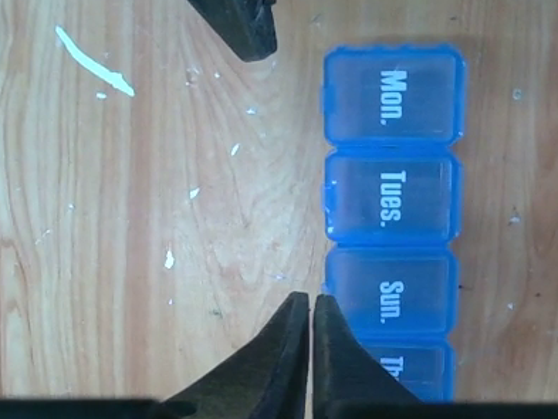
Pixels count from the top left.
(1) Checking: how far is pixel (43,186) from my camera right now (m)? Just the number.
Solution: 0.207
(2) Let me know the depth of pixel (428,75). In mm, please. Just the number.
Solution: 150
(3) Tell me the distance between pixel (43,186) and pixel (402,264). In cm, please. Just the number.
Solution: 13.2
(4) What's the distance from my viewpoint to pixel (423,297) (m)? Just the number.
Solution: 0.160
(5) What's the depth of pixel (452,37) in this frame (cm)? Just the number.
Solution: 16.8
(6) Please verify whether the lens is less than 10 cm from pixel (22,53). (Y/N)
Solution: N.
